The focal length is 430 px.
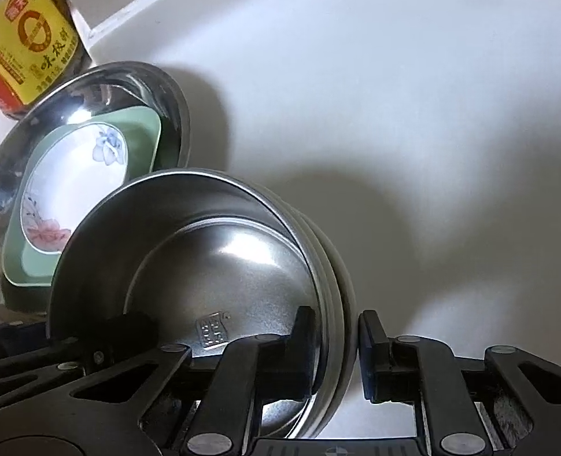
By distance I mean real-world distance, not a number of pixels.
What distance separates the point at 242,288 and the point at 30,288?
19.8 centimetres

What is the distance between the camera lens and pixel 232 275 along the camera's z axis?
0.169 metres

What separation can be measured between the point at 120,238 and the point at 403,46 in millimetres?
244

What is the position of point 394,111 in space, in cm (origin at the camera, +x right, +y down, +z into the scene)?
(7.3, -7.6, 27.0)

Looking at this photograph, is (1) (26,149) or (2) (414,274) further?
(1) (26,149)

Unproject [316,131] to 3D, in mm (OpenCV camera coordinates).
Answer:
(23, -63, 279)

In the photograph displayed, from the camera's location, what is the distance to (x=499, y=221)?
22.2cm

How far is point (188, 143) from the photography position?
25.4 cm

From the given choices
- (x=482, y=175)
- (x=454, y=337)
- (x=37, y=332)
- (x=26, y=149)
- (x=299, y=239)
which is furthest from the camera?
(x=26, y=149)

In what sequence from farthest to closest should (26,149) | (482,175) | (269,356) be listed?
(26,149), (482,175), (269,356)

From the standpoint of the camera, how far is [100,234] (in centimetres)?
15.3

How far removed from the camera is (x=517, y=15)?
0.281 m

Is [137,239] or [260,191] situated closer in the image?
[260,191]

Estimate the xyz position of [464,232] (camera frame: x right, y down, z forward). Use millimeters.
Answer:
(101, 3, 225)

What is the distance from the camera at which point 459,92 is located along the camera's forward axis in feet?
0.864

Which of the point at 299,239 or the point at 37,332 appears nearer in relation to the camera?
the point at 299,239

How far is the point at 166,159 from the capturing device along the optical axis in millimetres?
268

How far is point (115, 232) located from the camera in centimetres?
15.7

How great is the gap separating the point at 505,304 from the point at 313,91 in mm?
189

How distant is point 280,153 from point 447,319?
14.5 centimetres

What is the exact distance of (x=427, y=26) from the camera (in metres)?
0.296

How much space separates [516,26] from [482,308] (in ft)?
0.741

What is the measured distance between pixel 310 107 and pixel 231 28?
128 mm
